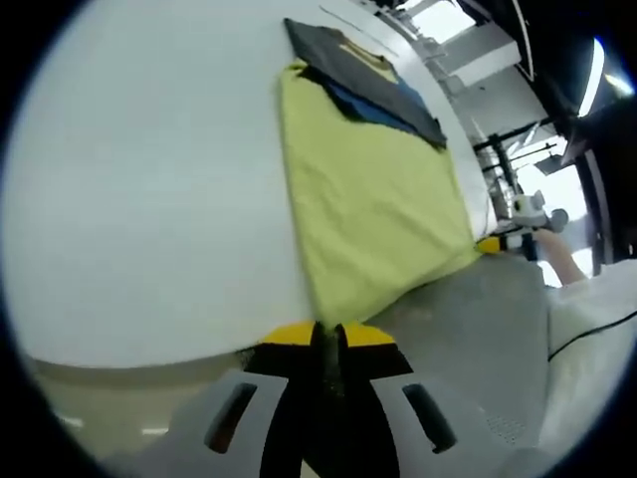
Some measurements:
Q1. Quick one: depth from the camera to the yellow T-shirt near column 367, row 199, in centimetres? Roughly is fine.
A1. 17 centimetres

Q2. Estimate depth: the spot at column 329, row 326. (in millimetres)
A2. 122 millimetres

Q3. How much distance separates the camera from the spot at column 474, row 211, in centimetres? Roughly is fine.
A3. 40 centimetres

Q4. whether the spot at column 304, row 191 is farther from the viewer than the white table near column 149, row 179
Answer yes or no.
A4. yes

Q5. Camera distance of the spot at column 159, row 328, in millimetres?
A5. 68 millimetres

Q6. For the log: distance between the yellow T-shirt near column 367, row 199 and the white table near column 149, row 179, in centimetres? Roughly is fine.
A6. 15 centimetres

